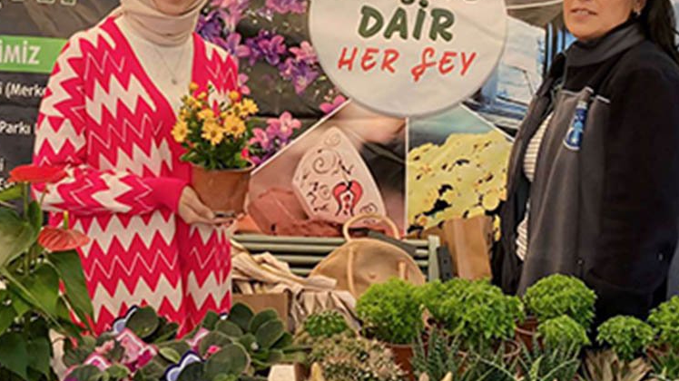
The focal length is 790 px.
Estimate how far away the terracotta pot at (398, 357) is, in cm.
167.7
